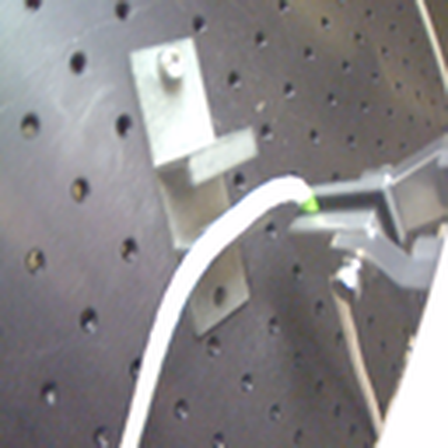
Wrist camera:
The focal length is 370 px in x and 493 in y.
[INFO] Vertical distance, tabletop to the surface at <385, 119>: 0.0 in.
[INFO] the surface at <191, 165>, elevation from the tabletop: 1.1 in.
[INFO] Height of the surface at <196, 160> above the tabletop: 1.1 in.
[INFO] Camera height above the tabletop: 5.0 in.
